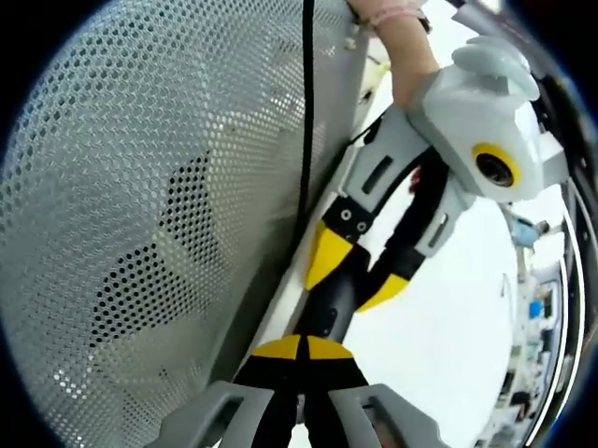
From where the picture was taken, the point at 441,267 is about 21.9 centimetres away.
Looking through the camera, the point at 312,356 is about 7.9 centimetres away.
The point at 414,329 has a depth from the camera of 17.5 centimetres.
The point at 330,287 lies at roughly 13.6 centimetres from the camera.
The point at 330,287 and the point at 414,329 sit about 12.9 centimetres from each other.
